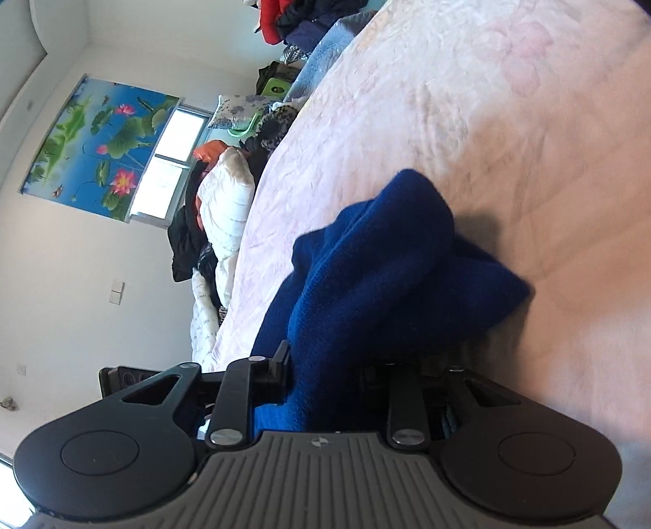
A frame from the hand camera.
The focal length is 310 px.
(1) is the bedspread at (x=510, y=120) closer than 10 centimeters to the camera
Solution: No.
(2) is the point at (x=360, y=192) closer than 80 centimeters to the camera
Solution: Yes.
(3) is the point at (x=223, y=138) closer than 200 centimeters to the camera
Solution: No.
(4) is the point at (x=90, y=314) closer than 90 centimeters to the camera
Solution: No.
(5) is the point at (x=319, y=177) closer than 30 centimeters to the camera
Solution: No.
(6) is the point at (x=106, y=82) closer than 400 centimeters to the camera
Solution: Yes.
